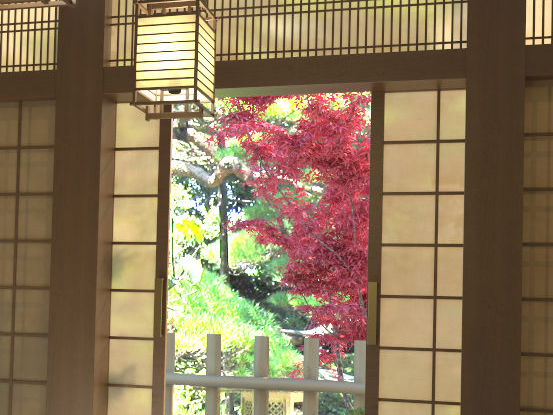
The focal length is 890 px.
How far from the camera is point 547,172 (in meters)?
4.15

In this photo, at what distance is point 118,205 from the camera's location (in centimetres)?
467

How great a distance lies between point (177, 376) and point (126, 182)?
2.80m

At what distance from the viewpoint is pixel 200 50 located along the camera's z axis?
116 inches

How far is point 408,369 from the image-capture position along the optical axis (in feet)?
14.0

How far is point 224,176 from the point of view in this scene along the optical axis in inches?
421

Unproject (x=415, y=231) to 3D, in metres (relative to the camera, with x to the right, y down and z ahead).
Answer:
(0.67, 0.12, 4.35)

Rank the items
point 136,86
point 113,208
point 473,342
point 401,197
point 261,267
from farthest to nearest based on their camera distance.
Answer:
point 261,267
point 113,208
point 401,197
point 473,342
point 136,86

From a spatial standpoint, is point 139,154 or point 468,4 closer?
point 468,4

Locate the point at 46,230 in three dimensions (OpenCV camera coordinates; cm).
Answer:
(-122, 12, 462)

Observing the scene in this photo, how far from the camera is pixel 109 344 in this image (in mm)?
4591

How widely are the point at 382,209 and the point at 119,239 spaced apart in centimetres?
138

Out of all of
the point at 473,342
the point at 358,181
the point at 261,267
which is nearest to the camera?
the point at 473,342

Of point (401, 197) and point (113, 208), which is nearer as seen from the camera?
point (401, 197)

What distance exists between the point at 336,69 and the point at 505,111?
31.4 inches

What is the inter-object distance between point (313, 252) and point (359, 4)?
340cm

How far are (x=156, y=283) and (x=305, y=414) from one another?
282cm

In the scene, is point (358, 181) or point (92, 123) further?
point (358, 181)

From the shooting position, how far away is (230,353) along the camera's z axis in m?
10.5

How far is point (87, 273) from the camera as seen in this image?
4.44 m

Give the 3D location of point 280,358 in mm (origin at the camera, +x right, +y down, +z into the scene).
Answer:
(48, 1794, 10472)

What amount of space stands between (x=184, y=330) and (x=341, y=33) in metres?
6.61

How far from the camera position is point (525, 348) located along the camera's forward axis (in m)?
4.08
